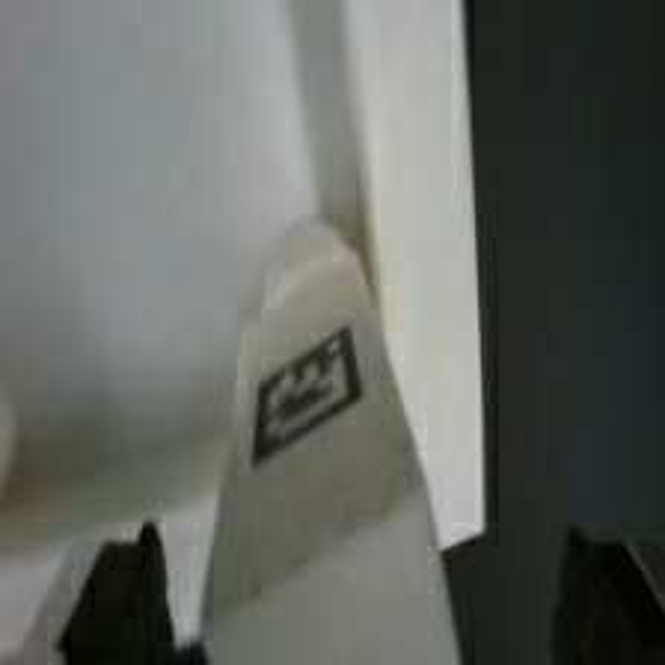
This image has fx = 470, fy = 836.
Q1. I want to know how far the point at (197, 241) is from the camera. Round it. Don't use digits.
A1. six inches

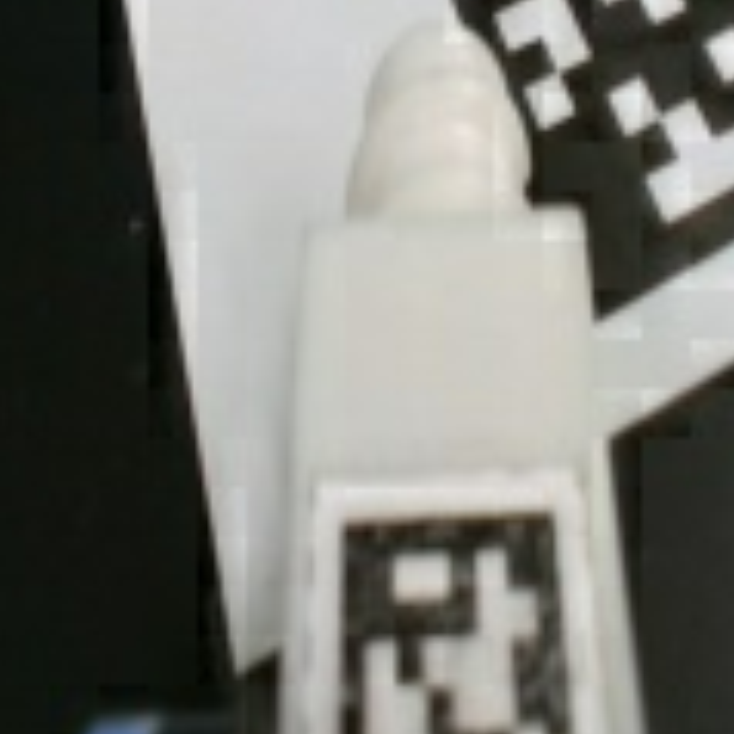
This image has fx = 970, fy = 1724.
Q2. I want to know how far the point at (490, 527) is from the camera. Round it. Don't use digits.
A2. three inches

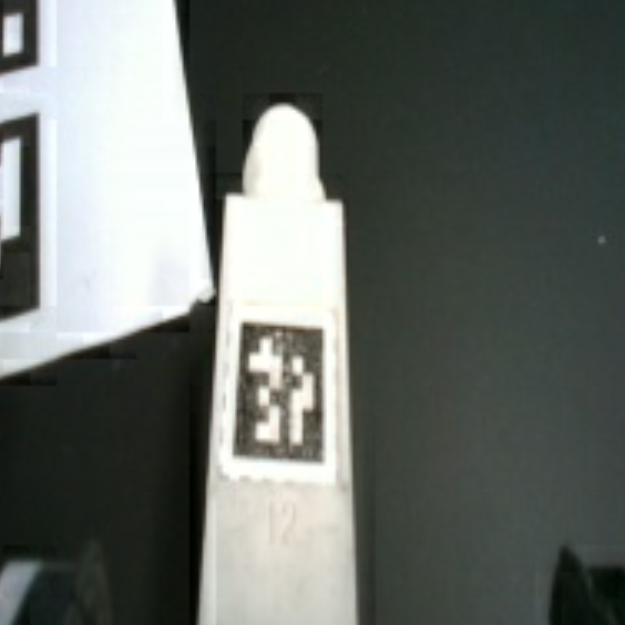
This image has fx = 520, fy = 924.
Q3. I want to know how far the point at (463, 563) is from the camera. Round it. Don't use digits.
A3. five inches

